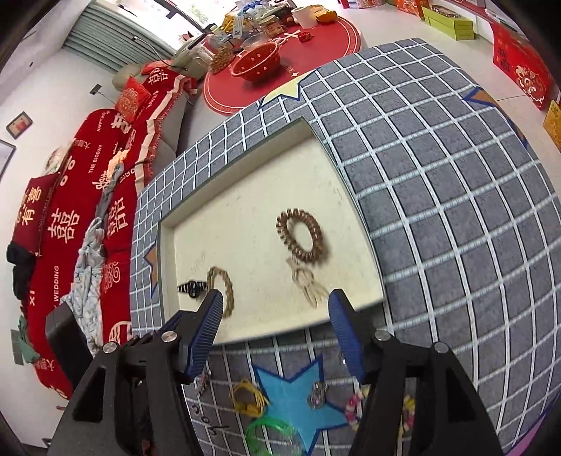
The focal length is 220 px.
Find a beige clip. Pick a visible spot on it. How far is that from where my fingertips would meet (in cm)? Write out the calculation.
Where the fingertips would meet: pixel (276, 299), depth ≈ 12.9 cm
Beige clip: pixel (309, 284), depth ≈ 20.0 cm
Ahead = object depth - fingertip depth = 20.0 - 12.9 = 7.1 cm
Right of the fingertips ≈ 3.1 cm
Down from the fingertips ≈ 0.6 cm
Total distance = √(ahead² + right² + down²) = √(7.1² + 3.1² + 0.6²) = 7.8 cm
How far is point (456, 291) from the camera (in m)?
0.130
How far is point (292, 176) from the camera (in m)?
0.245
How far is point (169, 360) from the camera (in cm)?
6.1
